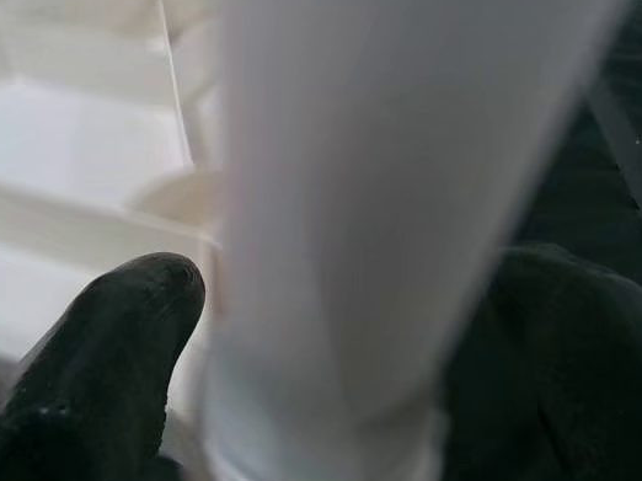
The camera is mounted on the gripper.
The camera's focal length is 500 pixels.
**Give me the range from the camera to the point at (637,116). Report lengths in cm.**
31.1 cm

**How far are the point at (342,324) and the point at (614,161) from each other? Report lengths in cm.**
25.0 cm

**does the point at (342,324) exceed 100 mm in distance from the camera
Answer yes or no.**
no

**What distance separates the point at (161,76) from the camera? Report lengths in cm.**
24.0 cm

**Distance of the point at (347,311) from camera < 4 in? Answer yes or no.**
yes

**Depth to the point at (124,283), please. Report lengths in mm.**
75 mm

